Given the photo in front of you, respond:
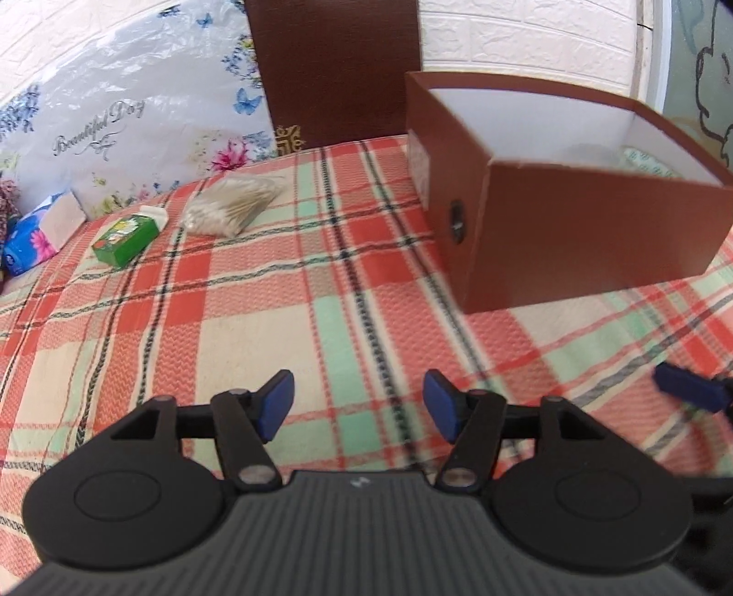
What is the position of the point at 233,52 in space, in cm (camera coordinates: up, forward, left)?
(29.3, 31.2, 14.8)

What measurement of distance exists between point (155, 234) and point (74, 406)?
19.4 cm

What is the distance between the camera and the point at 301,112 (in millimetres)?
386

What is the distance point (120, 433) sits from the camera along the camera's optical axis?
0.067 metres

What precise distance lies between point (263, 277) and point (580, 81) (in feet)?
1.997

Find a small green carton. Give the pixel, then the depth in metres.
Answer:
[126,239], 0.277 metres

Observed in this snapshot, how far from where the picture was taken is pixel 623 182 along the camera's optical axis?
127mm

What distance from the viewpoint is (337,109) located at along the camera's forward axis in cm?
39.3

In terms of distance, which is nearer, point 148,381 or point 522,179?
point 522,179

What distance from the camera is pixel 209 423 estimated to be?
3.51 inches

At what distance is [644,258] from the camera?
0.177 meters

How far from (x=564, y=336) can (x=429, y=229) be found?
0.135 meters

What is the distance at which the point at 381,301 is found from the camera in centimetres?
21.9

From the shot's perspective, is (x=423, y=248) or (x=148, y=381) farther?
(x=423, y=248)

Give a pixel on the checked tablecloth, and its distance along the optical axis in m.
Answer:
[284,330], 0.211 m

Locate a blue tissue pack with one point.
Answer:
[35, 239]

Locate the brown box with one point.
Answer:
(591, 239)

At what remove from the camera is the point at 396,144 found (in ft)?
1.254

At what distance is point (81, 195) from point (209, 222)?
307mm

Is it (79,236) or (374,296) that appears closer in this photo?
(374,296)

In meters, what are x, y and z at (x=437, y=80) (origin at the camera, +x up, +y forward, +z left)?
(0.186, 0.246, -0.069)
